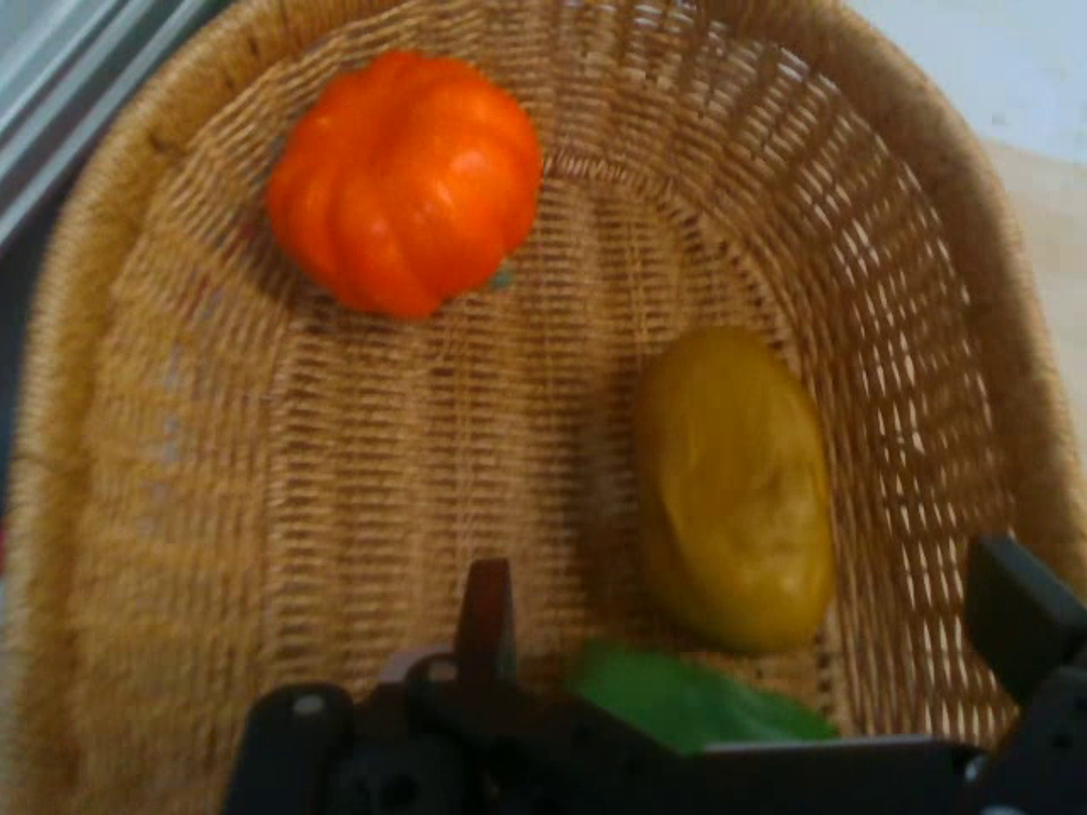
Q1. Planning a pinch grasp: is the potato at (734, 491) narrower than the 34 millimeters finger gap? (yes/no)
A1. No

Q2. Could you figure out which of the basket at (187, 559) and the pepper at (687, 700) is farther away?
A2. The basket

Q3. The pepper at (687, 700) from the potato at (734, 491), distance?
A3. About 55 millimeters

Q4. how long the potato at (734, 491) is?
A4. About 90 millimeters

